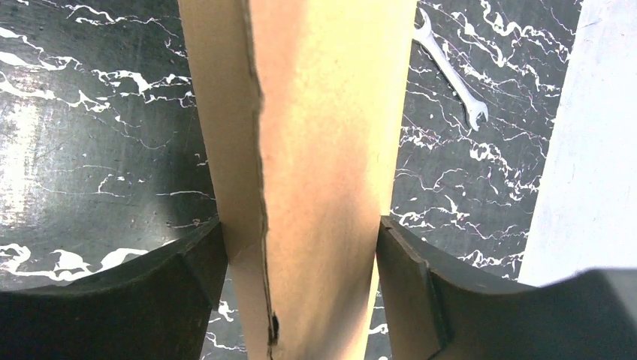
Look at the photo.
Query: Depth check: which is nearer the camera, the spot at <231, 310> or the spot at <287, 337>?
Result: the spot at <287, 337>
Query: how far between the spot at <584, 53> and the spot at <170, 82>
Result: 0.617 m
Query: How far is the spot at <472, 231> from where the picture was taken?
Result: 0.470 m
